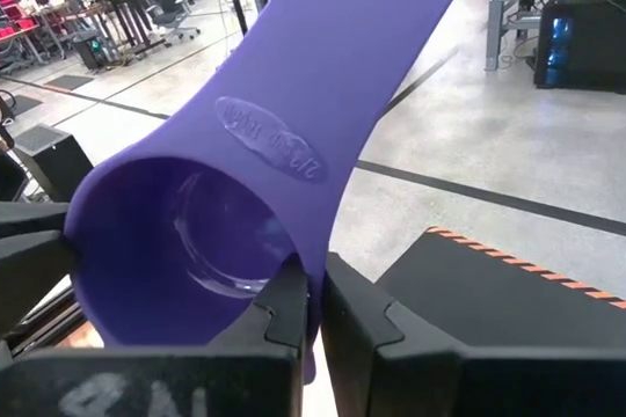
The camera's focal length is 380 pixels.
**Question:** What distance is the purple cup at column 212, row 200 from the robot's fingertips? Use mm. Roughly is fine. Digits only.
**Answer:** 53

